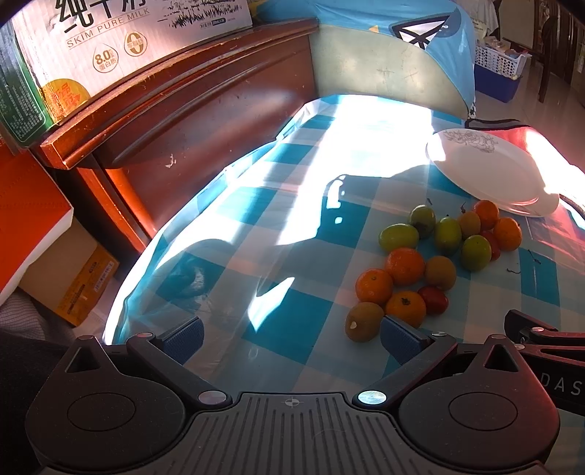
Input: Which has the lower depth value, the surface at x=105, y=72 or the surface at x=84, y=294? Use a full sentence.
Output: Comparing the surface at x=105, y=72 with the surface at x=84, y=294, the nearer to the camera is the surface at x=105, y=72.
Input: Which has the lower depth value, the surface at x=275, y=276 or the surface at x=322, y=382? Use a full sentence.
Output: Comparing the surface at x=275, y=276 with the surface at x=322, y=382, the nearer to the camera is the surface at x=322, y=382.
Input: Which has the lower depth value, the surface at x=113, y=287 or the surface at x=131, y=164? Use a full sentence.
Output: Comparing the surface at x=113, y=287 with the surface at x=131, y=164, the nearer to the camera is the surface at x=131, y=164.
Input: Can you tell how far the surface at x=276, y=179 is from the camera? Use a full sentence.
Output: The camera sees the surface at x=276, y=179 at a depth of 33.4 cm.
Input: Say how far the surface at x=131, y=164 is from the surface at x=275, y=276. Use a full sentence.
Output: A string stretched from the surface at x=131, y=164 to the surface at x=275, y=276 would measure 17.2 cm.
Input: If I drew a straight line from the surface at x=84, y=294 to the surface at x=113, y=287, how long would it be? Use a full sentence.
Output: Measured in 3D, the distance from the surface at x=84, y=294 to the surface at x=113, y=287 is 5.2 cm.
